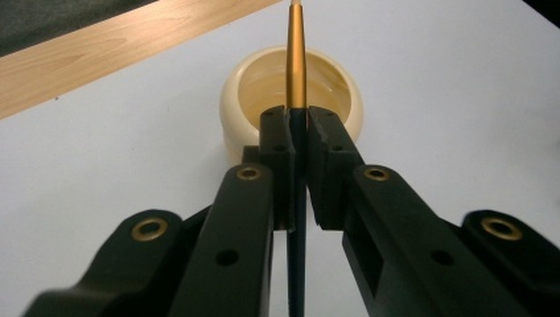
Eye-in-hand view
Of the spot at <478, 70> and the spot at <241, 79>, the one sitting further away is the spot at <478, 70>.
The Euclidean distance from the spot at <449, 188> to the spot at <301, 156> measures 244 mm.
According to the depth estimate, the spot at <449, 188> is 289 mm from the camera.
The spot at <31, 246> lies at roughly 230 mm from the camera.
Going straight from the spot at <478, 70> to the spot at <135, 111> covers 405 mm.
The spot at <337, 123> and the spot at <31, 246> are 269 mm apart.
